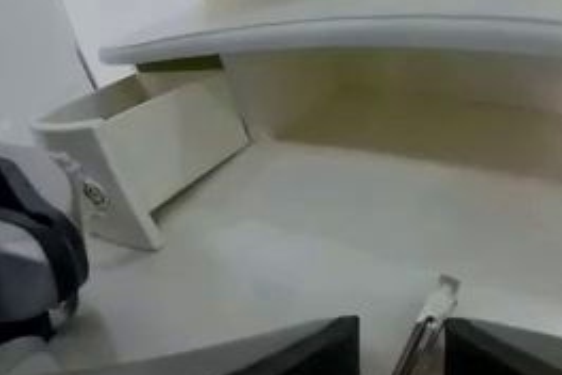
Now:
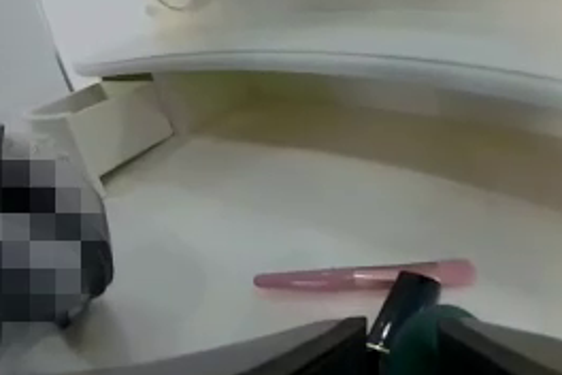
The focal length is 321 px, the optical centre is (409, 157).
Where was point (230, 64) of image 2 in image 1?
[408, 40]
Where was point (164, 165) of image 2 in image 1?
[248, 190]
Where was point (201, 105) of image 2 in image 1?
[286, 102]
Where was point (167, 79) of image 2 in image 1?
[242, 64]
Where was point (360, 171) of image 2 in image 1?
out of view
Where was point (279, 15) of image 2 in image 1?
out of view
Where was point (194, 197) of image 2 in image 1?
[319, 248]
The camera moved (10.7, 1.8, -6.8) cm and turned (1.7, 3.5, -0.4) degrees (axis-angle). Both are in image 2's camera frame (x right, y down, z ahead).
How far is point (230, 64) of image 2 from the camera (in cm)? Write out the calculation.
In image 1: (408, 40)
Lens distortion: too large to triangulate
Estimated depth ≈ 18.7 cm
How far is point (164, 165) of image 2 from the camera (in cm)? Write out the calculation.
In image 1: (248, 190)
Lens distortion: too large to triangulate
Estimated depth ≈ 24.8 cm
